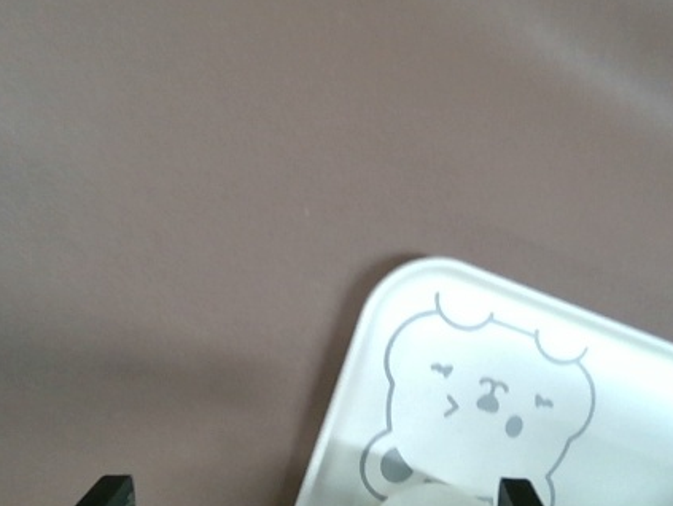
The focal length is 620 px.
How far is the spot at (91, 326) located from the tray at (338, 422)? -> 10.1cm
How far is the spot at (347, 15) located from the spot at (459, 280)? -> 11.8cm
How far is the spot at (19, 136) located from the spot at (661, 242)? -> 27.3cm
